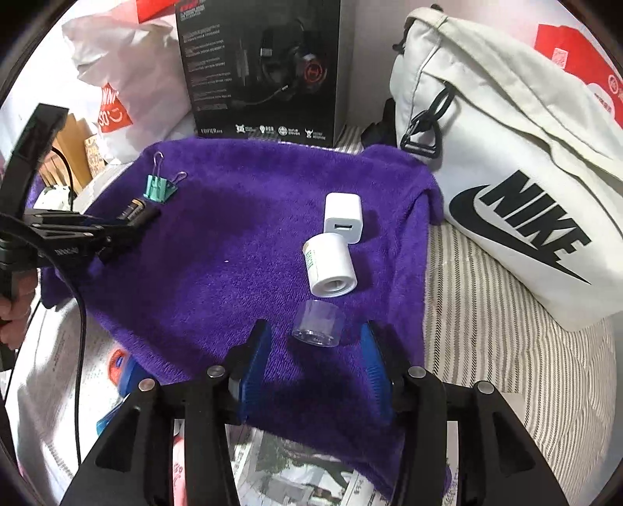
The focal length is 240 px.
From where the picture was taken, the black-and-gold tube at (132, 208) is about 0.199 m away.
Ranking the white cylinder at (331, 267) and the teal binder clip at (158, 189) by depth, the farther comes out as the teal binder clip.
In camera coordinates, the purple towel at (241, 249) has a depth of 0.177 m.
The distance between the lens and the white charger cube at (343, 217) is 0.161 m.
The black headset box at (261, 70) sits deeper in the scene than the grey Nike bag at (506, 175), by 0.082 m.
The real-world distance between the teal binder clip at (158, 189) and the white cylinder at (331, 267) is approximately 0.210 m.
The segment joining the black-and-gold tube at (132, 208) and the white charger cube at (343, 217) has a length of 0.224 m.
